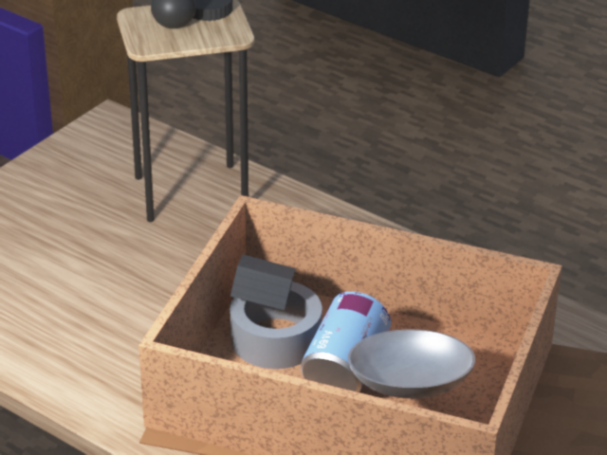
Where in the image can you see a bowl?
[411,362]

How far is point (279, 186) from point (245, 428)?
0.519 meters

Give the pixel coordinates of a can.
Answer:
(340, 336)

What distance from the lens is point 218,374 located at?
1.831 meters

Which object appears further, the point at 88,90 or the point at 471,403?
the point at 88,90

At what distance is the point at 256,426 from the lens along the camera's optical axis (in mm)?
1856

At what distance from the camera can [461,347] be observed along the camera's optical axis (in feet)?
6.280

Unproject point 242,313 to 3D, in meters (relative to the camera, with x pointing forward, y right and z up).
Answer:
(2.002, -0.072, -0.101)

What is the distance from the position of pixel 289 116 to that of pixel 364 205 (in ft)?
1.174

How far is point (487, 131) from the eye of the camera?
3.606m

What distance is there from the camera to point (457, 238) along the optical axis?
3.301 meters

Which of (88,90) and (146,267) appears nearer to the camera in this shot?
(146,267)

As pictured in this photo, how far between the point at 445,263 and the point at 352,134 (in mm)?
1601

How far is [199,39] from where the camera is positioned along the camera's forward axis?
2.109 meters

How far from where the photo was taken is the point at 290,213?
2.049m

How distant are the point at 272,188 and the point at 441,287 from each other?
358 millimetres

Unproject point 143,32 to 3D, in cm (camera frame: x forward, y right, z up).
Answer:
(212.1, -19.9, 24.3)

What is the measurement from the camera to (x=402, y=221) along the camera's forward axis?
10.973ft

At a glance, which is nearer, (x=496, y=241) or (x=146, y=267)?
(x=146, y=267)
